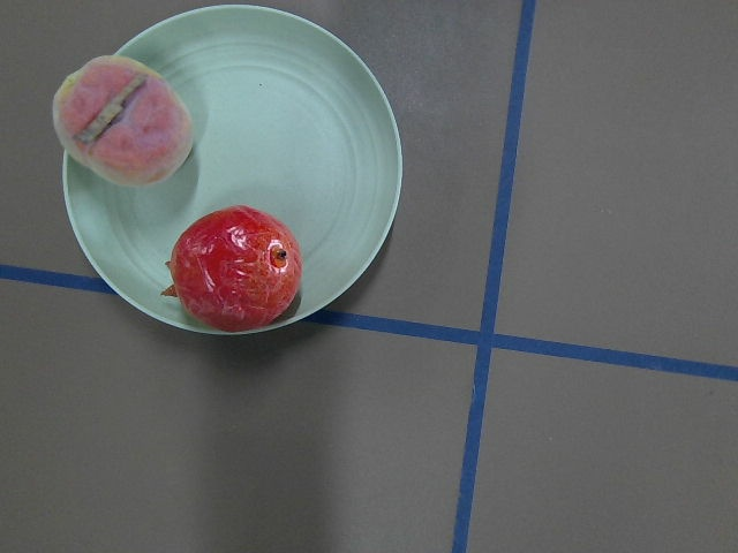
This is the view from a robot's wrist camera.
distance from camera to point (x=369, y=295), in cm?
approximately 38.9cm
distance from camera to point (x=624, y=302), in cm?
approximately 39.1cm
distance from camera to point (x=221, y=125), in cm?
approximately 39.2cm
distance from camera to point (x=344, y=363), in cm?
approximately 38.4cm
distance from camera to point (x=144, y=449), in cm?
approximately 37.6cm
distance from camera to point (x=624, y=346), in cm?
approximately 38.9cm
